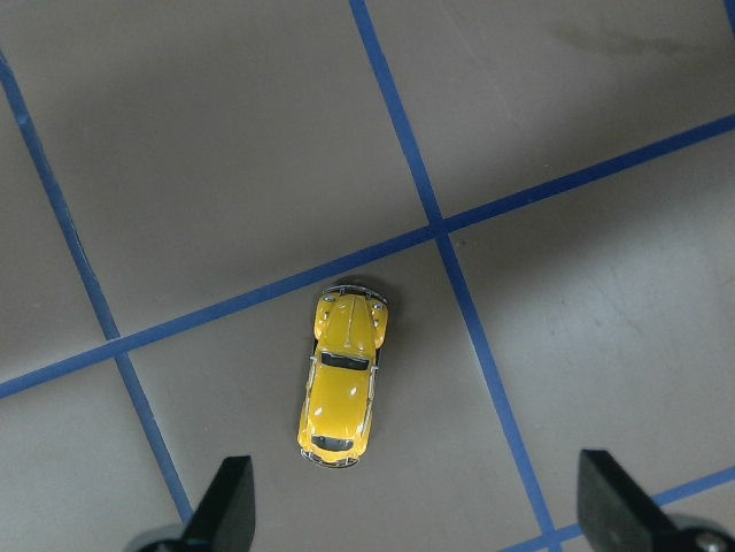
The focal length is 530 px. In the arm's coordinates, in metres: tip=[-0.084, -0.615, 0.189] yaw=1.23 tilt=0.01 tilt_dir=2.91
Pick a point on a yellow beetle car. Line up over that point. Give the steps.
Yellow beetle car: pixel (350, 321)
Where the gripper would land: (389, 337)
Gap right in the picture ~ -0.025 m
Gap up in the picture ~ 0.014 m
Picture right, in the arm's axes = (cos(yaw), sin(yaw)) = (cos(1.23), sin(1.23)) = (0.334, 0.942)
Picture up, in the arm's axes = (-sin(yaw), cos(yaw)) = (-0.942, 0.334)
Move = gap right * picture right + gap up * picture up = -0.025 * (0.334, 0.942) + 0.014 * (-0.942, 0.334) = (-0.022, -0.019) m
New position = tip + move = (-0.084, -0.615) + (-0.022, -0.019) = (-0.106, -0.634) m
Distance to move = sqrt((-0.022)**2 + (-0.019)**2) = 0.029 m
Lined up before moving (within 0.02 m)? 0.029 >= 0.02, so no
